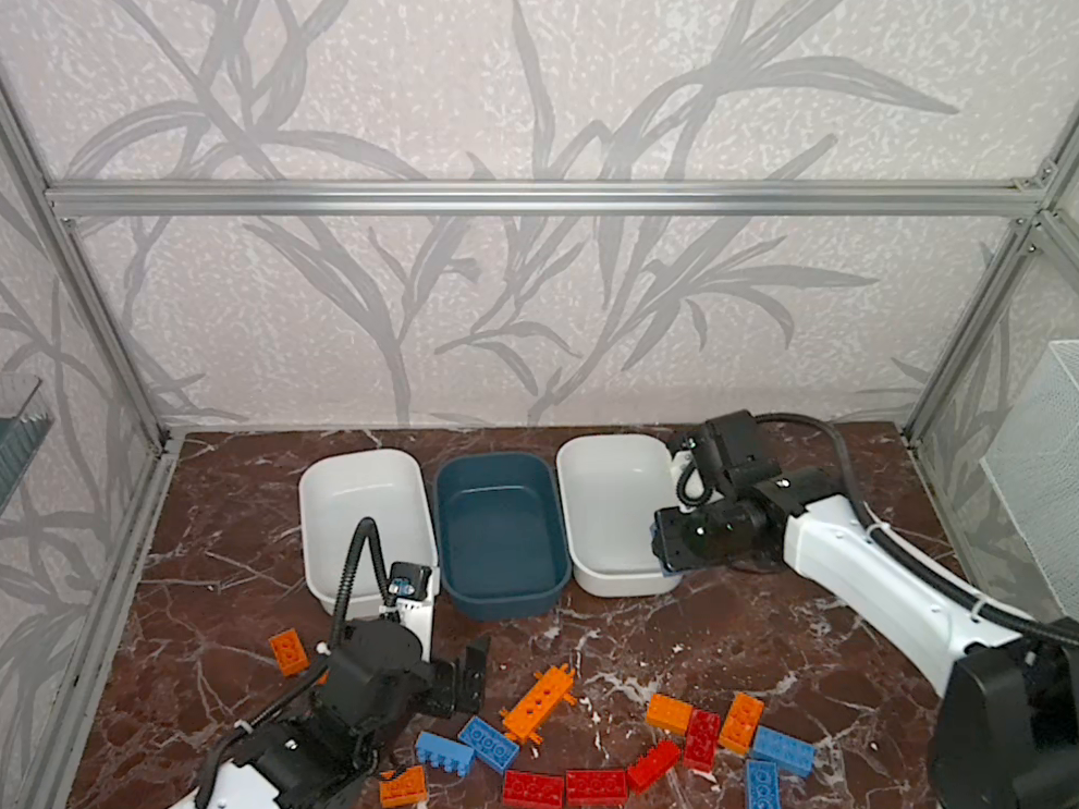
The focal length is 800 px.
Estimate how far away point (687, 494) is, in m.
0.82
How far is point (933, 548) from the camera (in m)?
1.10
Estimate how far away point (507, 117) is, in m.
0.91
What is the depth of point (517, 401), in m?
1.24
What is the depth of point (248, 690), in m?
0.95
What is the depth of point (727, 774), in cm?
89.1
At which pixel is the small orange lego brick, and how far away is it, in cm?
(284, 646), 97.4 cm
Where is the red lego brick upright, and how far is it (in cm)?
(703, 730), 91.3 cm
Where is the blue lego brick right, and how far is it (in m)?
(774, 748), 0.890 m
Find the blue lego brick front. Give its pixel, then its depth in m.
(763, 792), 0.863 m
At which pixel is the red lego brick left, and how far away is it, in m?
(524, 792), 0.864 m
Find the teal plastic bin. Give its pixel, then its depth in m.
(505, 543), 1.087 m
